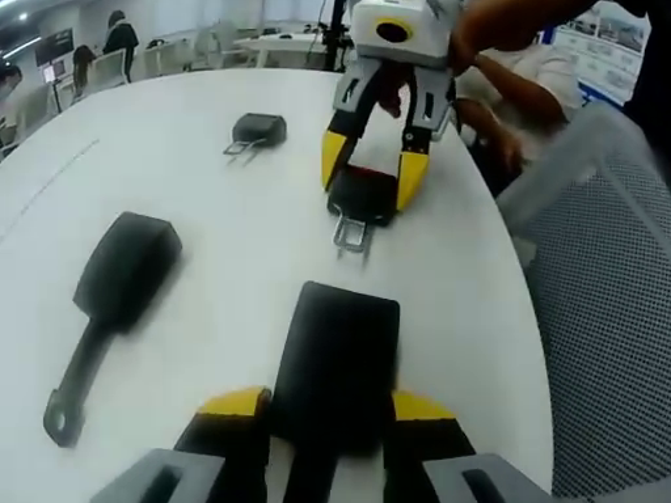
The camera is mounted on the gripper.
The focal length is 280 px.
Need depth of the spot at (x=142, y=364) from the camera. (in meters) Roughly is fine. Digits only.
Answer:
0.11
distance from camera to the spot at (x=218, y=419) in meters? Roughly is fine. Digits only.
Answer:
0.08
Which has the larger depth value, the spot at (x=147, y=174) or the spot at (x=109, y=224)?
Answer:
spot at (x=147, y=174)
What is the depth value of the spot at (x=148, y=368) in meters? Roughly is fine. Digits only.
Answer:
0.11
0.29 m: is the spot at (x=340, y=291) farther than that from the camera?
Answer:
no
